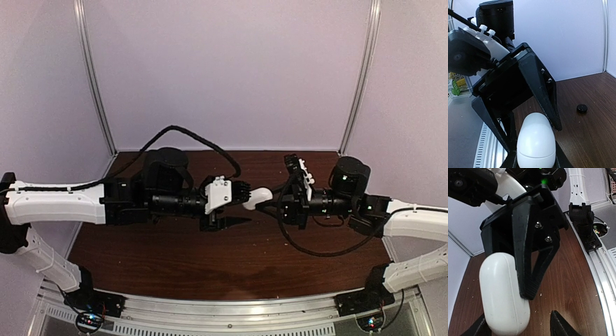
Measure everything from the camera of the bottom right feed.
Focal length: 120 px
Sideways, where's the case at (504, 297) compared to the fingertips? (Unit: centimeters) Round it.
Left: 1 cm.
